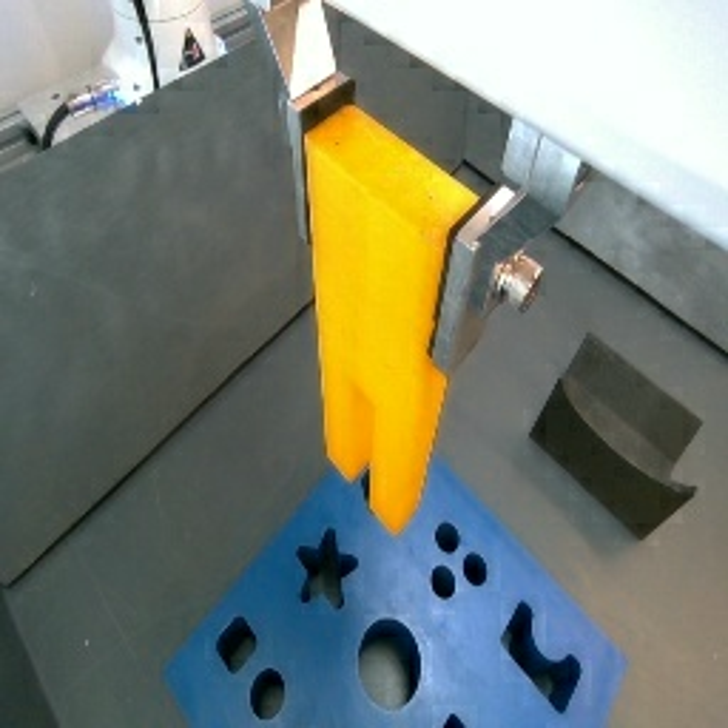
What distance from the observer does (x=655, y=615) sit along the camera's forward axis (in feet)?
1.208

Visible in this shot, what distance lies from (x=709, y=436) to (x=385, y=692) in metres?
0.383

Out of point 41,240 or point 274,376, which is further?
point 274,376

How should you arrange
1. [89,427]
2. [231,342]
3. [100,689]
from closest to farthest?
[100,689] → [89,427] → [231,342]

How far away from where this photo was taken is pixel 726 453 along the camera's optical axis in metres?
0.443

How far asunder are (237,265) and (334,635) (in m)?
0.278

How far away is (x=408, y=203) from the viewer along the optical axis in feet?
0.393

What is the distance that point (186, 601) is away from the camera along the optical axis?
1.167 feet

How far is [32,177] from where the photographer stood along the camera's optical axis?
0.351 m

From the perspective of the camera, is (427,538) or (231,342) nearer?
(427,538)

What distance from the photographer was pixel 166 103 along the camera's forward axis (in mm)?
403

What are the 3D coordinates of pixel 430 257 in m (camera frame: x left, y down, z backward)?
(-0.020, -0.022, -0.117)

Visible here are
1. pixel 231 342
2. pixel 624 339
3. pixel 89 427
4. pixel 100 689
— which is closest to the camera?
pixel 100 689

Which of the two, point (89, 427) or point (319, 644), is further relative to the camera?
point (89, 427)

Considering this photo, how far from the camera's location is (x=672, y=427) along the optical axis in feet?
1.396

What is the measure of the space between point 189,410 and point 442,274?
0.362 m

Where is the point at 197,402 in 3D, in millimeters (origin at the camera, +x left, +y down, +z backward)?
(153, 26, -431)

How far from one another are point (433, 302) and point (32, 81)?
2.477ft

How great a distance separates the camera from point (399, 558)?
1.083 ft

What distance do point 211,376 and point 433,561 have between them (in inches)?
9.78

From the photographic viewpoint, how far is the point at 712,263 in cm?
47.9

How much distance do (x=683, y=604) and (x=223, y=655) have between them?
1.232 ft

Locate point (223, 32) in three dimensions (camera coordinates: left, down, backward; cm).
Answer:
(21.3, -40.4, -71.1)
